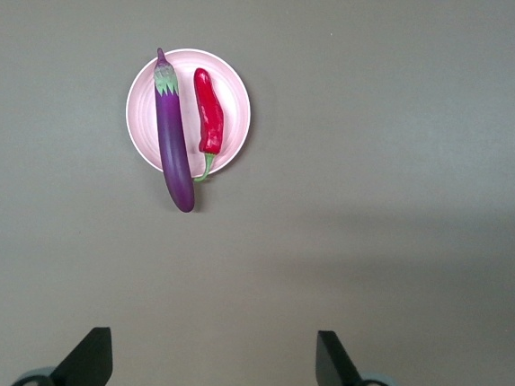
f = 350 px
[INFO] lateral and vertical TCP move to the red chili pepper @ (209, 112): left: 3.2 centimeters / up: 19.4 centimeters
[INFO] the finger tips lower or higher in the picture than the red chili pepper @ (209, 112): lower
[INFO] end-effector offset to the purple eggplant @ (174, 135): left: 8.3 centimeters / up: 15.7 centimeters / forward: 37.5 centimeters
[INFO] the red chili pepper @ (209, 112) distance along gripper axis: 39.4 centimeters
